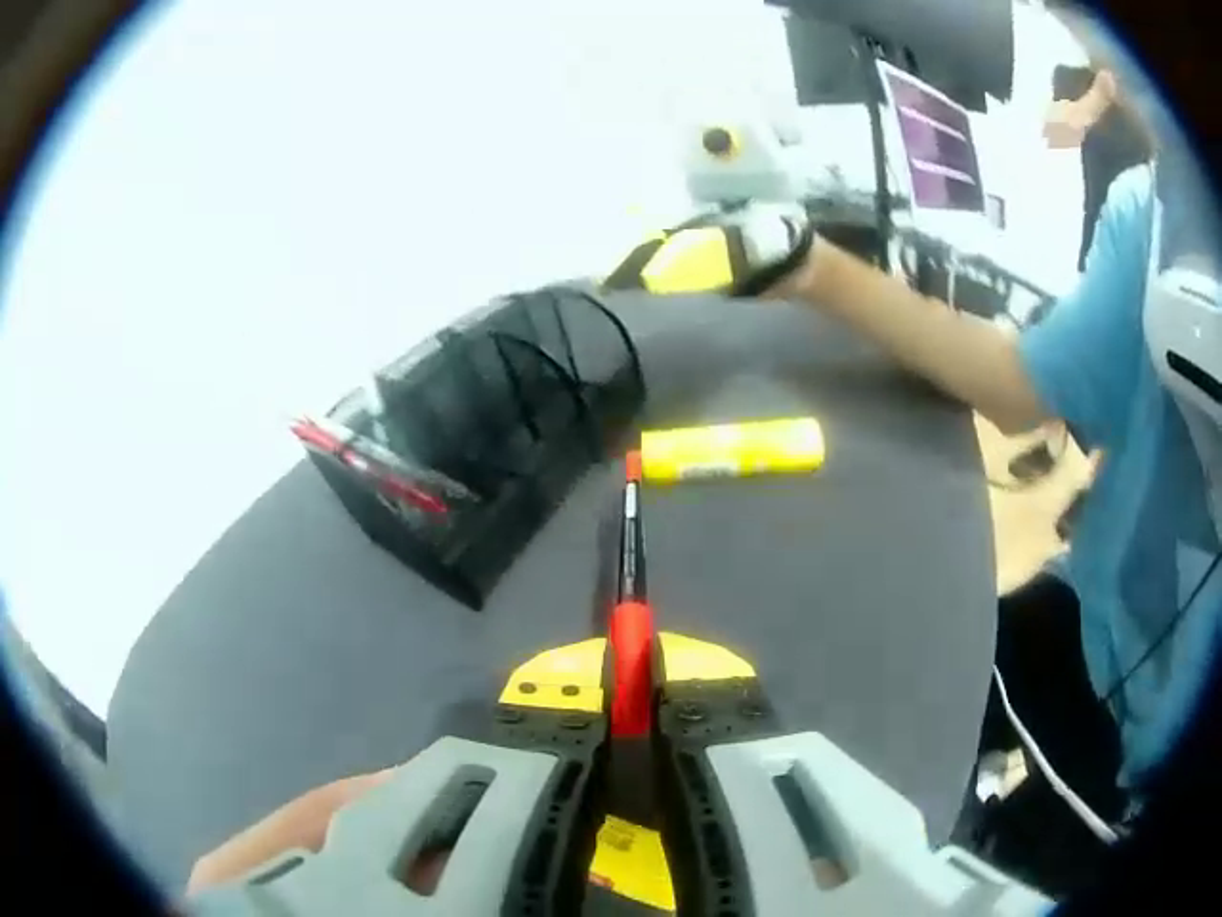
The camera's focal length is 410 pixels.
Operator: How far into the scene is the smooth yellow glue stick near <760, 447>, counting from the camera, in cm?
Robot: 23.3 cm
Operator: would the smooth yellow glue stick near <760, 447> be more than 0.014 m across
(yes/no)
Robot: yes
